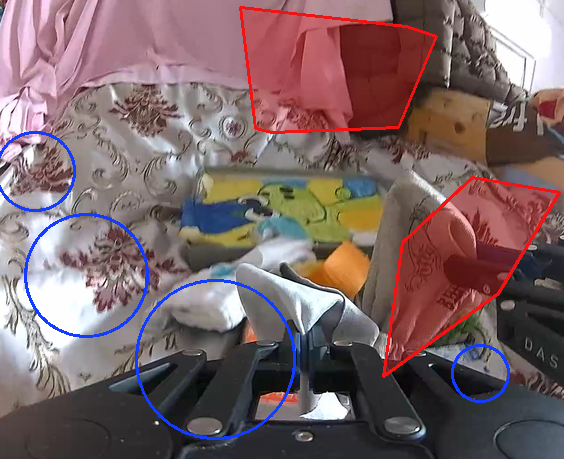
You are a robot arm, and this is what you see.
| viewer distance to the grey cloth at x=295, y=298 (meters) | 0.138 |
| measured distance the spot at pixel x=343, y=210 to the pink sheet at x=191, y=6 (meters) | 0.820 |
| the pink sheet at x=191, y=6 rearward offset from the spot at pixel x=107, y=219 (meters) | 0.423 |
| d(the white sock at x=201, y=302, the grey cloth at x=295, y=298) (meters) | 0.148 |
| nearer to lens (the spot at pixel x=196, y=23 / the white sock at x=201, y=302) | white sock at x=201, y=302 |
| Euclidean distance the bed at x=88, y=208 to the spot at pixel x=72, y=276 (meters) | 0.247 |
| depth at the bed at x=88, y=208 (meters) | 0.470 |
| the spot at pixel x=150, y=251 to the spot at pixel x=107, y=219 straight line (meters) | 0.091 |
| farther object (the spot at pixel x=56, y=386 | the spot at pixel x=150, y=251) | spot at pixel x=150, y=251 |
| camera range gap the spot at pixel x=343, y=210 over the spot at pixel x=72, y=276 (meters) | 0.305 |
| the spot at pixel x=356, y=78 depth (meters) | 0.838 |
